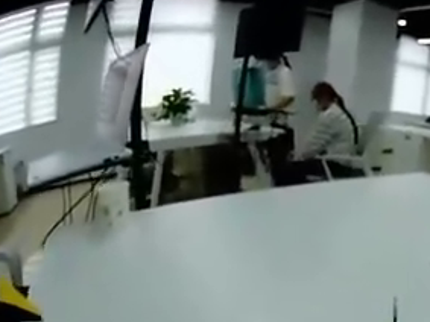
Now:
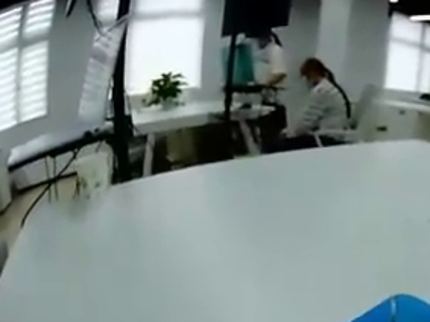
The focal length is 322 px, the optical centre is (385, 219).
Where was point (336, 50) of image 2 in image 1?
[345, 72]
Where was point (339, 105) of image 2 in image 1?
[347, 131]
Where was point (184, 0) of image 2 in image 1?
[196, 15]
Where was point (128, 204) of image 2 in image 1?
[146, 234]
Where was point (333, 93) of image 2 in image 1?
[342, 118]
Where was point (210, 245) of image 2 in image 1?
[236, 285]
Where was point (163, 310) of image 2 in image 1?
out of view
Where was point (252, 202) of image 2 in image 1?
[271, 242]
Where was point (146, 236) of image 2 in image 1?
[173, 272]
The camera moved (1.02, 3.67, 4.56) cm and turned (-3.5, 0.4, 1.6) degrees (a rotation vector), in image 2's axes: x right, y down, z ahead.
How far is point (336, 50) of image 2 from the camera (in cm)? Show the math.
Same point in image 1: (345, 72)
Lens distortion: too large to triangulate
Depth ≈ 387.6 cm
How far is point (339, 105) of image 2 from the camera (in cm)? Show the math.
Same point in image 1: (347, 131)
Lens distortion: too large to triangulate
Depth ≈ 222.4 cm
